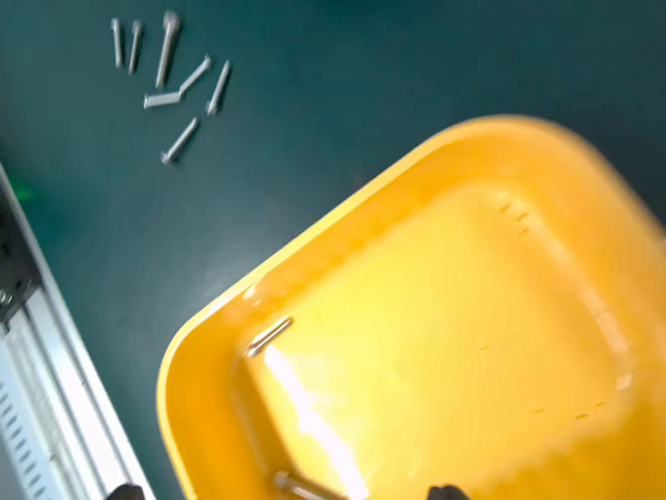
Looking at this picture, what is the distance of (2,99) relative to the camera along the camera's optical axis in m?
0.381

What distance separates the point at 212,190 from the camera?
0.306 m

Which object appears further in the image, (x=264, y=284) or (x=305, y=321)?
(x=305, y=321)

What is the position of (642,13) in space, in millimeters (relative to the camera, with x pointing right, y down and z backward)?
(161, -116, -253)

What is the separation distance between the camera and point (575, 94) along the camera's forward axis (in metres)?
0.255

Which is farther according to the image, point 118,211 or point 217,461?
point 118,211

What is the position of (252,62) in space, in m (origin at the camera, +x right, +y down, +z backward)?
(-0.062, -0.130, -0.310)

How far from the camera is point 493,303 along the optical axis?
0.812 feet

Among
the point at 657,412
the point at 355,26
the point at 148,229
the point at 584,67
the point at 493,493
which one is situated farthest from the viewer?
the point at 148,229

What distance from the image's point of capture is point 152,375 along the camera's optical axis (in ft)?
0.981

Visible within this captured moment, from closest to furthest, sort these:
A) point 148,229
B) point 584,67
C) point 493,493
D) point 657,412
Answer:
point 657,412 → point 493,493 → point 584,67 → point 148,229

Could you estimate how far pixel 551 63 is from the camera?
26.0 centimetres

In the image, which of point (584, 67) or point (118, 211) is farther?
point (118, 211)

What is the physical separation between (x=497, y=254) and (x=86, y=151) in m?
0.336

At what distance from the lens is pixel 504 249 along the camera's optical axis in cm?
25.0

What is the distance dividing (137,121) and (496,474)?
13.71 inches

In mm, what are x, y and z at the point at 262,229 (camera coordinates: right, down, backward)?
(-52, -13, -291)

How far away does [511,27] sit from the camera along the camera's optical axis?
26.8 cm

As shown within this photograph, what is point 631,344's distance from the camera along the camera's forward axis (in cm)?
22.6

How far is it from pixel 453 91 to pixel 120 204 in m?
0.263

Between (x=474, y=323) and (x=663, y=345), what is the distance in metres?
0.079

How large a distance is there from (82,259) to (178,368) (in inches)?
6.55

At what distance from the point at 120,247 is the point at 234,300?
15.2 cm
